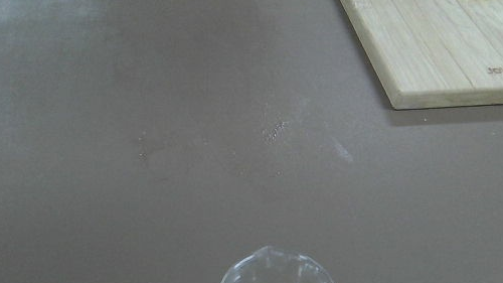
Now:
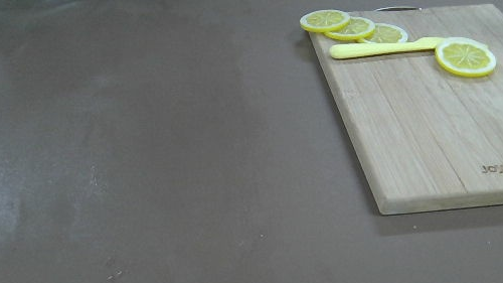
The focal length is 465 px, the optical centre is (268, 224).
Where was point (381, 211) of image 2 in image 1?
[394, 106]
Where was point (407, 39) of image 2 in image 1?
out of view
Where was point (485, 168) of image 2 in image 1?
[490, 70]
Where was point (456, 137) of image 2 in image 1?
[463, 43]
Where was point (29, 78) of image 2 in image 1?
out of view
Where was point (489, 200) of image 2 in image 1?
[493, 98]
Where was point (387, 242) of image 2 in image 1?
[400, 131]
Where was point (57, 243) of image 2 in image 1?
[87, 124]
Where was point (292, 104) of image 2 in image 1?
[305, 14]
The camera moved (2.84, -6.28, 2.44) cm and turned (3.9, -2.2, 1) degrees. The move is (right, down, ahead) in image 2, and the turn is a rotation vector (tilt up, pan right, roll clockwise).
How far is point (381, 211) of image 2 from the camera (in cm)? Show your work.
In image 1: (394, 106)
Lens distortion: small
With the camera's turn undone = (394, 106) rotated by (-3.9, 2.2, -1) degrees = (410, 136)
Shift in y = 136 - 211 = -75 px
Pixels from centre = 136 - 224 = -88 px
Depth = (focal length * move down - pixels from centre * move ahead) / shift = (465 * (-6.28) - (-88) * 2.44) / (-75) = (-2920.2 - (-214.72)) / (-75) = -2705.48 / (-75) = 36.1 cm
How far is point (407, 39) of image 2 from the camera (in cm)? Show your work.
In image 1: out of view, so can't triangulate
Depth ≈ 51.9 cm
